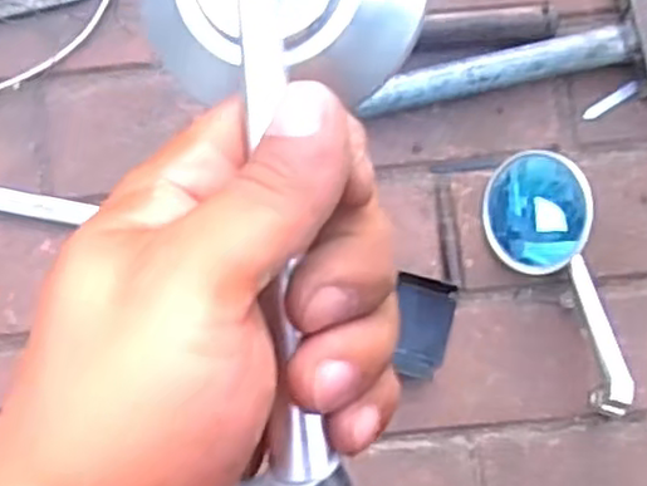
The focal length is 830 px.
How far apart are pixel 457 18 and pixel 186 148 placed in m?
0.457

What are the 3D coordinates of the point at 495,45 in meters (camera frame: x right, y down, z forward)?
(0.127, -0.146, 0.611)

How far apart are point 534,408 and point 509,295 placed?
8.7cm

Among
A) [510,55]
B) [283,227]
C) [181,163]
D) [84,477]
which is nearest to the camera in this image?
[84,477]

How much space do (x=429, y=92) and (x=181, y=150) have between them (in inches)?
16.87

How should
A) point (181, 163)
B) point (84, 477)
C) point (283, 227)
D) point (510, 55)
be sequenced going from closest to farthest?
point (84, 477), point (283, 227), point (181, 163), point (510, 55)

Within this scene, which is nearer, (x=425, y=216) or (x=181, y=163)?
(x=181, y=163)

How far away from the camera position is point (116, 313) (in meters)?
0.163

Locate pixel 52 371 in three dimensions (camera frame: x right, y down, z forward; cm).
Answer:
(-5.4, 2.5, 16.3)

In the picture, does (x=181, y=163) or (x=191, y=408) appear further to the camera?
(x=181, y=163)

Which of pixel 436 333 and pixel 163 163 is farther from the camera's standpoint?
pixel 436 333

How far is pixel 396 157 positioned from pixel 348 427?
448 millimetres

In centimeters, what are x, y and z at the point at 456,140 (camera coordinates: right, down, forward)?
(10.1, -7.9, 63.4)

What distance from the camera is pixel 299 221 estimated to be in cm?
18.2

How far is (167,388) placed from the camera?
15.7cm

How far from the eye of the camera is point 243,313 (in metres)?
0.169

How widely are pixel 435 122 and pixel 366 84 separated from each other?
412mm

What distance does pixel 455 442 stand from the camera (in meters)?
0.633

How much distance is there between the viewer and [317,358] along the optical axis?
0.193m

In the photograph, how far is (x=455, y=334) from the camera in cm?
62.6

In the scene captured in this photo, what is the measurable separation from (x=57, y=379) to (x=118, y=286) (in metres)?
0.022

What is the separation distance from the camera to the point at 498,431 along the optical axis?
63.3 centimetres

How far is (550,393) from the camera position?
2.091 ft
